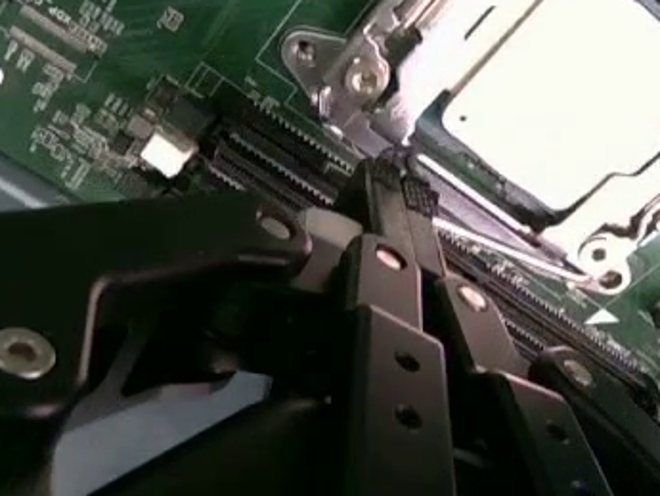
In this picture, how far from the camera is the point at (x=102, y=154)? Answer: The point at (x=102, y=154) lies at roughly 6.8 in from the camera.
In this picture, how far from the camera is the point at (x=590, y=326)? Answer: The point at (x=590, y=326) lies at roughly 7.7 in from the camera.
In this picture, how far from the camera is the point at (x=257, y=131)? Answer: The point at (x=257, y=131) lies at roughly 6.5 in from the camera.
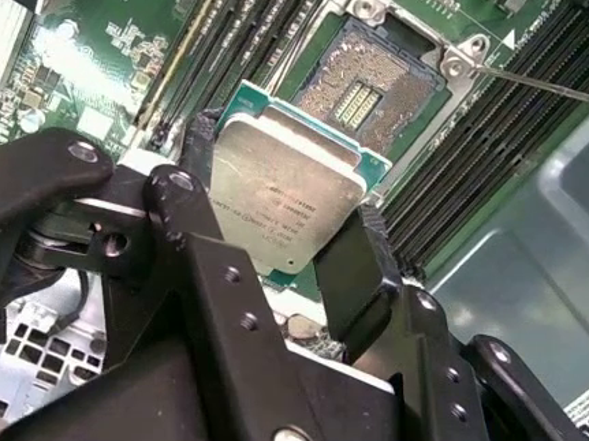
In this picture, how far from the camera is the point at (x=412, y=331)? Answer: The point at (x=412, y=331) lies at roughly 4.4 in from the camera.
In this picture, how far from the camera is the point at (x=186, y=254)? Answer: The point at (x=186, y=254) lies at roughly 3.5 in from the camera.
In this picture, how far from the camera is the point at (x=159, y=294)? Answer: The point at (x=159, y=294) lies at roughly 3.6 in from the camera.
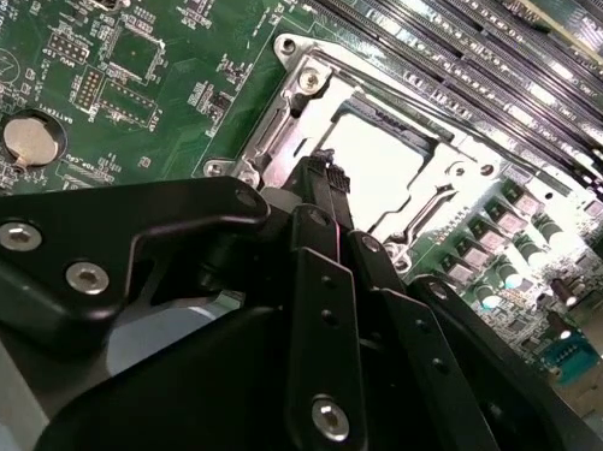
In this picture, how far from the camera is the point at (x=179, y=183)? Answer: The point at (x=179, y=183) lies at roughly 4.1 in from the camera.
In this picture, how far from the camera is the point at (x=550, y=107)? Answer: The point at (x=550, y=107) lies at roughly 7.1 in from the camera.
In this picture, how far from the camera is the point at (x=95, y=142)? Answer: The point at (x=95, y=142) lies at roughly 7.1 in from the camera.
